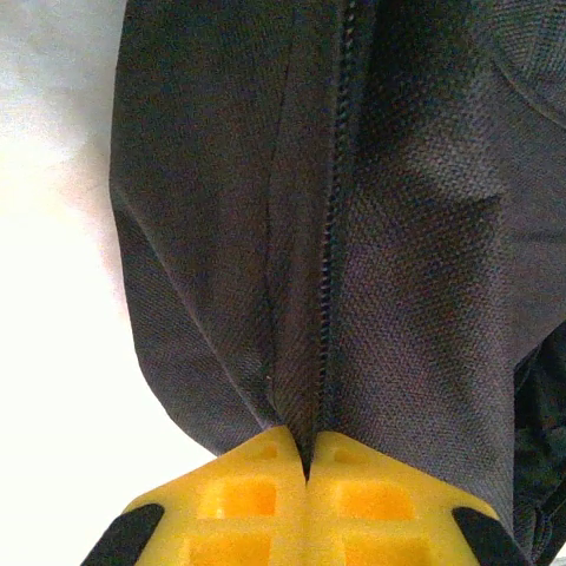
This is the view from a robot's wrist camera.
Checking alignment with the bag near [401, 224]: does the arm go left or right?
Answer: right
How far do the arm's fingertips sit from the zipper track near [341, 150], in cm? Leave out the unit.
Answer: 6.0
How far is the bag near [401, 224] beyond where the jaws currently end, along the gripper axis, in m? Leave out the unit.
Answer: 0.020
